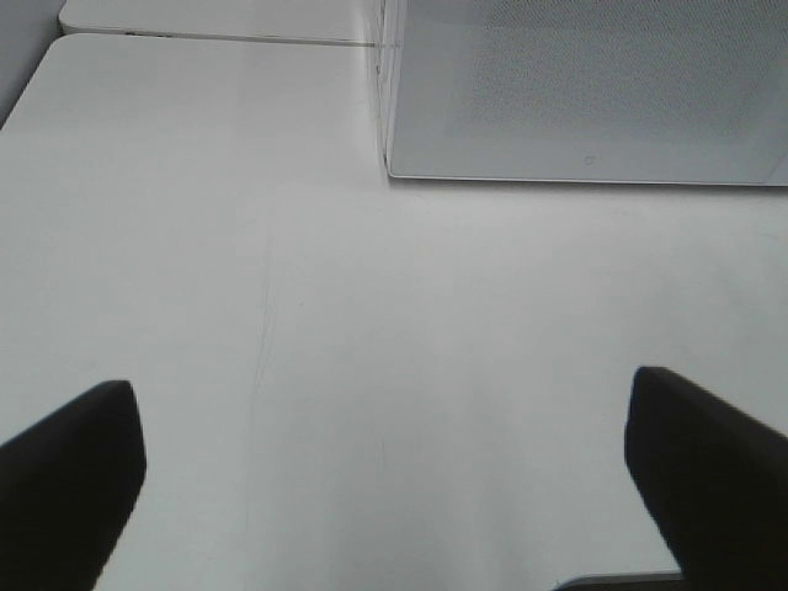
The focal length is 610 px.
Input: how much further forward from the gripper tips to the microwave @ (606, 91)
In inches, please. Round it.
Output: 14 in.
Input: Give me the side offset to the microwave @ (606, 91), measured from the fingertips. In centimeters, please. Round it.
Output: 16 cm to the right.
